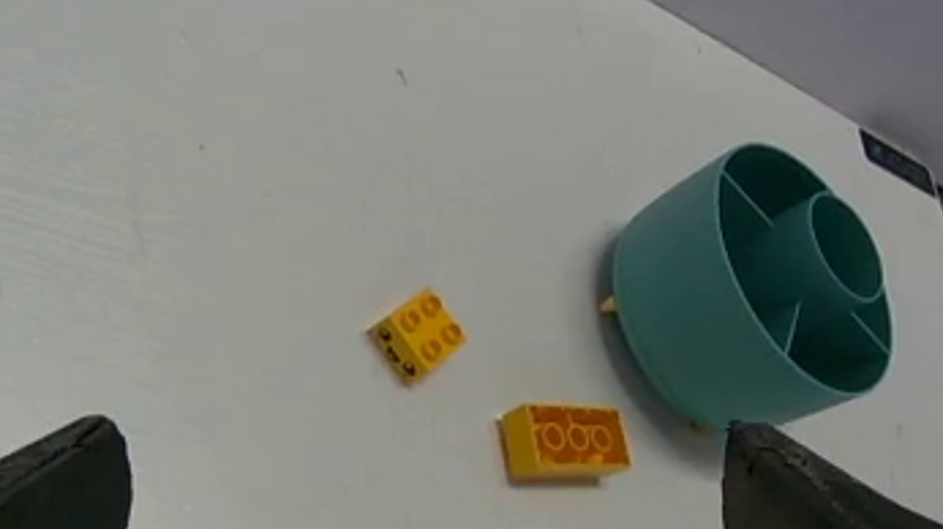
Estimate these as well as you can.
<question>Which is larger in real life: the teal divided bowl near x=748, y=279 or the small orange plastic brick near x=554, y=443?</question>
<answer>The teal divided bowl</answer>
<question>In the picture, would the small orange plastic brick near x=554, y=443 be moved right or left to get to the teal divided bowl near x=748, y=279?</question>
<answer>Right</answer>
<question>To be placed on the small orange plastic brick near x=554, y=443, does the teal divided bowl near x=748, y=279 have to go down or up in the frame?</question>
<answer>Down</answer>
